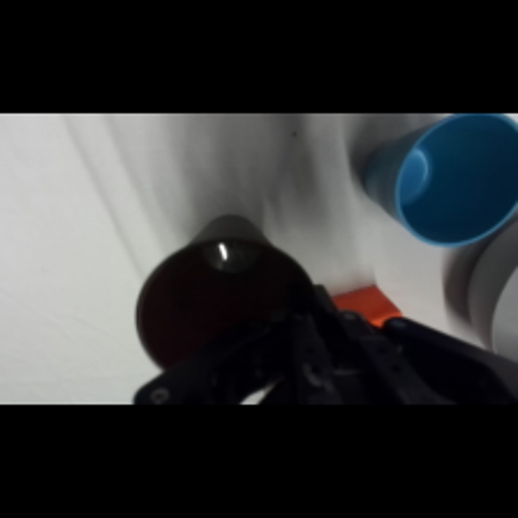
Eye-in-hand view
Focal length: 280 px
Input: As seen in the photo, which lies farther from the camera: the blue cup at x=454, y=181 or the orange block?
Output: the orange block
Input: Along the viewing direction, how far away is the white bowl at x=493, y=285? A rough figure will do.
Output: 22 centimetres
